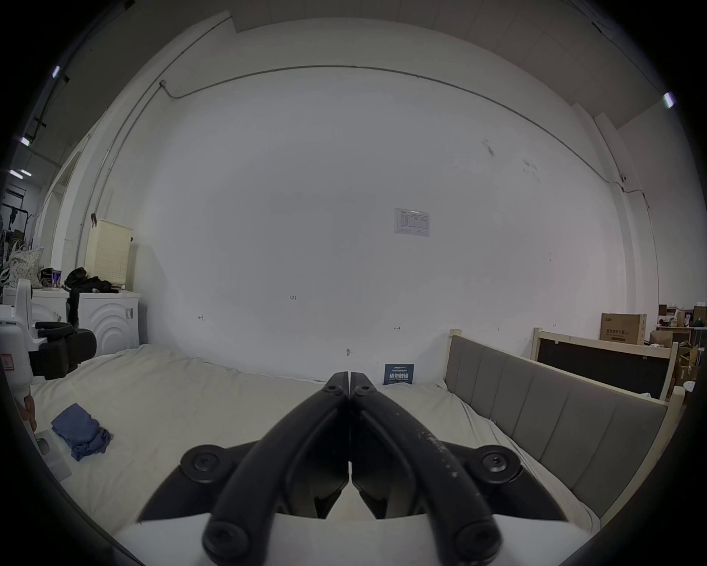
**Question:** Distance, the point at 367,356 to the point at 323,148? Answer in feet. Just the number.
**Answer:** 4.5

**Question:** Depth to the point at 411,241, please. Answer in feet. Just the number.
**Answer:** 3.9

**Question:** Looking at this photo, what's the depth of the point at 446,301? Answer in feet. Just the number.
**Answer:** 3.9

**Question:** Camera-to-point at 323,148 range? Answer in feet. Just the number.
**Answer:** 4.0

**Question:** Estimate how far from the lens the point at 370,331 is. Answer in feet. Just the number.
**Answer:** 3.8

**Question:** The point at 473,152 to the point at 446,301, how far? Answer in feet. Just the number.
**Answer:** 4.0

